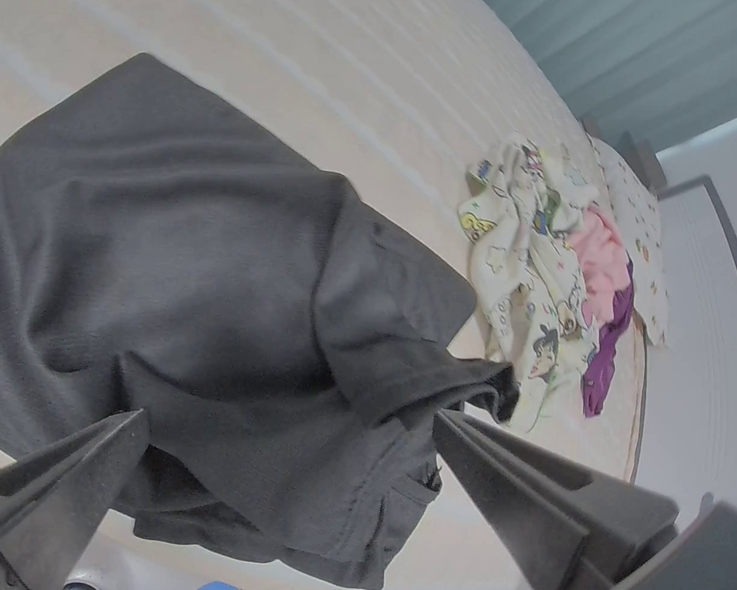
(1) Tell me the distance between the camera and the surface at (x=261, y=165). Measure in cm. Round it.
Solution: 15cm
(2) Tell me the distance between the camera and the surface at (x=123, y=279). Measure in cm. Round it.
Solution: 11cm
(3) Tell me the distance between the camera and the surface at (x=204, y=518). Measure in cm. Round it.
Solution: 11cm
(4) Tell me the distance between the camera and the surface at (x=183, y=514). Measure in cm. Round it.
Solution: 10cm
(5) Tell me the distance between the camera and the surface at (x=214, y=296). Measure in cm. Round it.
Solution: 13cm
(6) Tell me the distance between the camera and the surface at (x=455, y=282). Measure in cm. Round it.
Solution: 24cm
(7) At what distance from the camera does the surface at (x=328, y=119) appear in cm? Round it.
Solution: 22cm
